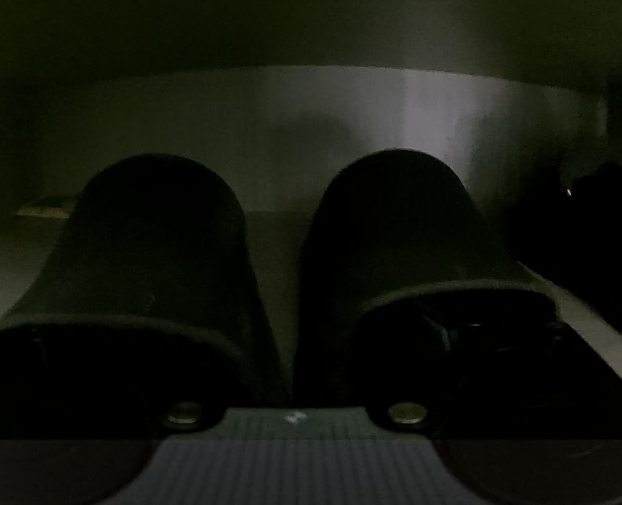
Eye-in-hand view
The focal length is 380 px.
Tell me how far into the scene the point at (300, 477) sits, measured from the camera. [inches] approximately 1.8 inches
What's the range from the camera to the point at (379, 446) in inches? approximately 2.0 inches
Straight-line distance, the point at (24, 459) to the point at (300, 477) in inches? approximately 1.7 inches
